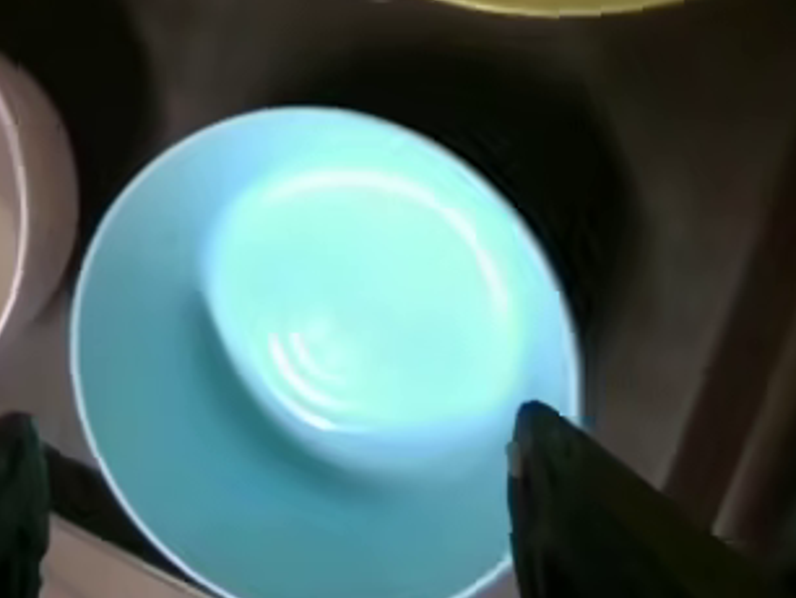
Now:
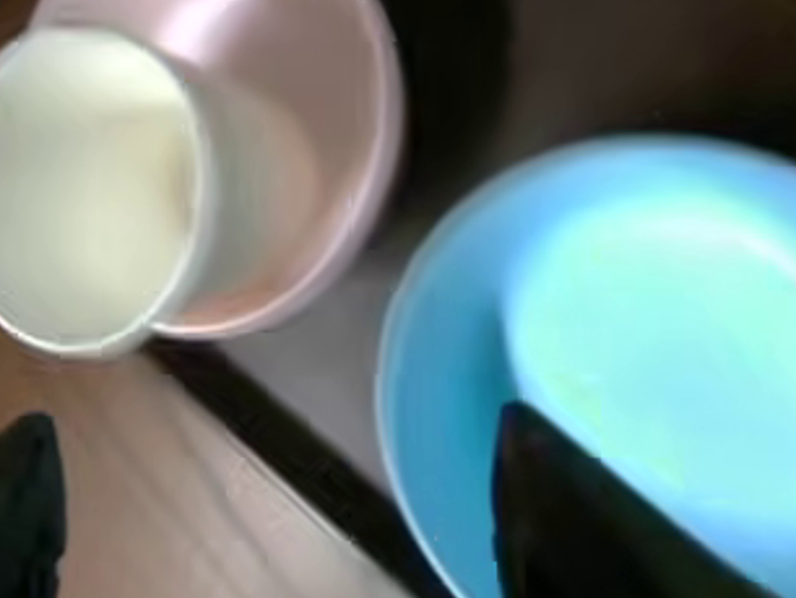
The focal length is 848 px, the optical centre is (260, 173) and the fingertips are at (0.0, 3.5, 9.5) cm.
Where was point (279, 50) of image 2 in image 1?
out of view
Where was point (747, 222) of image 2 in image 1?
[368, 166]
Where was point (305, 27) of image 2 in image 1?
out of view
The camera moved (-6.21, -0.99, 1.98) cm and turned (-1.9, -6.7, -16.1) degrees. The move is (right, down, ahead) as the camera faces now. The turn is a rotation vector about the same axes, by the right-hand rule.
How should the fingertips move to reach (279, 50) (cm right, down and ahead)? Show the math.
Match in image 1: out of view, so can't triangulate
Depth by eye ≈ 23.9 cm
Right of the camera = (x − centre x) × depth ÷ focal length = (279 − 260) × 23.9 ÷ 848 = 0.5 cm
Down from the camera = (y − centre y) × depth ÷ focal length = (50 − 173) × 23.9 ÷ 848 = -3.5 cm
From the fingertips = (right, down, depth) − fingertips = (0.5, -3.5, 23.9) − (0.0, 3.5, 9.5) = (0.5, -7.0, 14.4) cm
Is that point where the fingertips would close? no
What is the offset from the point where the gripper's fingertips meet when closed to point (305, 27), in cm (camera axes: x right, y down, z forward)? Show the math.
Match in image 1: out of view, so can't triangulate
Depth by eye ≈ 22.7 cm
Right of the camera = (x − centre x) × depth ÷ focal length = (305 − 260) × 22.7 ÷ 848 = 1.2 cm
Down from the camera = (y − centre y) × depth ÷ focal length = (27 − 173) × 22.7 ÷ 848 = -3.9 cm
From the fingertips = (right, down, depth) − fingertips = (1.2, -3.9, 22.7) − (0.0, 3.5, 9.5) = (1.2, -7.4, 13.2) cm
Is that point where the fingertips would close? no
